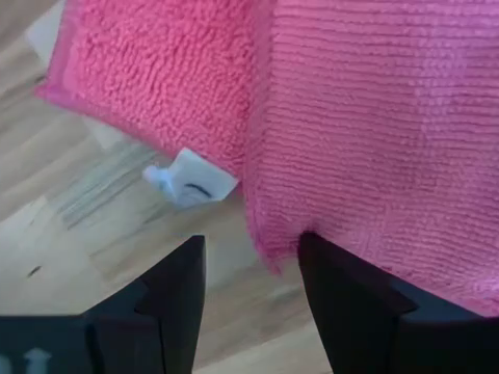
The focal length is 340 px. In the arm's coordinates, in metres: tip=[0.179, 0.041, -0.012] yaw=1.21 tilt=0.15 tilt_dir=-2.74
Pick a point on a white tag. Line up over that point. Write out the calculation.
White tag: pixel (192, 182)
Going straight down, the gripper lands at: (251, 245)
Offset right in the picture ≈ -0.019 m
Offset up in the picture ≈ 0.021 m
Picture right, in the arm's axes = (cos(yaw), sin(yaw)) = (cos(1.21), sin(1.21)) = (0.353, 0.936)
Picture up, in the arm's axes = (-sin(yaw), cos(yaw)) = (-0.936, 0.353)
Move = offset right × picture right + offset up × picture up = -0.019 × (0.353, 0.936) + 0.021 × (-0.936, 0.353) = (-0.026, -0.010) m
Target = tip + move = (0.179, 0.041) + (-0.026, -0.010) = (0.153, 0.031) m
Distance to move = √((-0.026)² + (-0.010)²) = 0.028 m
Lined up before moving (within 0.02 m)? 0.028 ≥ 0.02, so no
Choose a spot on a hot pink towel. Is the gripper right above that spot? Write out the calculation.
Hot pink towel: pixel (366, 104)
Going straight down, the gripper lands at: (251, 245)
Offset right in the picture ≈ 0.032 m
Offset up in the picture ≈ 0.045 m
Picture right, in the arm's axes = (cos(yaw), sin(yaw)) = (cos(1.21), sin(1.21)) = (0.353, 0.936)
Picture up, in the arm's axes = (-sin(yaw), cos(yaw)) = (-0.936, 0.353)
Move = offset right × picture right + offset up × picture up = 0.032 × (0.353, 0.936) + 0.045 × (-0.936, 0.353) = (-0.031, 0.046) m
Target = tip + move = (0.179, 0.041) + (-0.031, 0.046) = (0.148, 0.087) m
Distance to move = √((-0.031)² + 0.046²) = 0.055 m
Lined up (within 0.02 m)? 0.055 ≥ 0.02, so no
